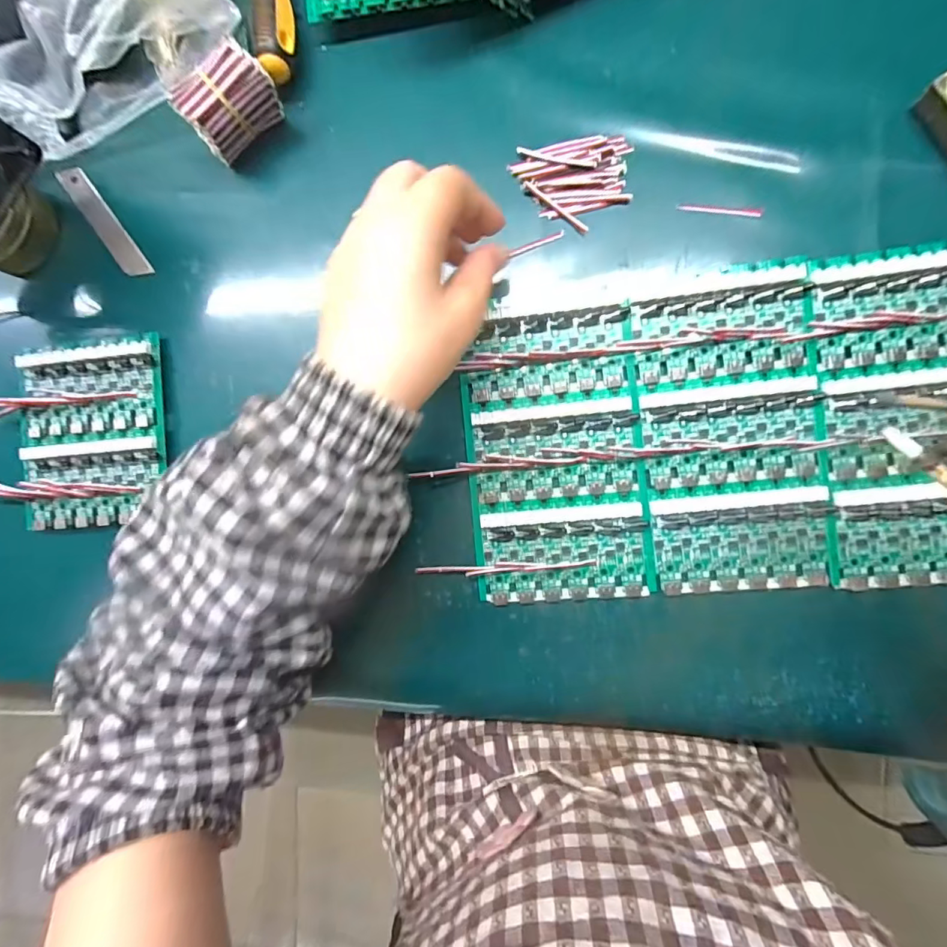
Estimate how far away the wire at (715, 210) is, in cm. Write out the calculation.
Edges: (677, 208), (763, 214)
Physical size ≈ 5.1 cm
Size in pixels = sqrt((763 - 677)^2 + (214 - 208)^2) = 86 px
Focal length ≈ 480 px
Distance = focal length * physical size / size in pixels = 480 * 5.1 / 86 = 28.5 cm
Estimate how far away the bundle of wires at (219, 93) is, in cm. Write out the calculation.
Edges: (199, 62), (263, 134)
Physical size ≈ 5.9 cm
Size in pixels = sqrt((263 - 199)^2 + (134 - 62)^2) = 96 px
Distance = focal length * physical size / size in pixels = 480 * 5.9 / 96 = 29.5 cm
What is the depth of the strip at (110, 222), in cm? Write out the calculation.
Edges: (65, 169), (143, 276)
Physical size ≈ 9.2 cm
Size in pixels = sqrt((143 - 65)^2 + (276 - 169)^2) = 132 px
Distance = focal length * physical size / size in pixels = 480 * 9.2 / 132 = 33.5 cm
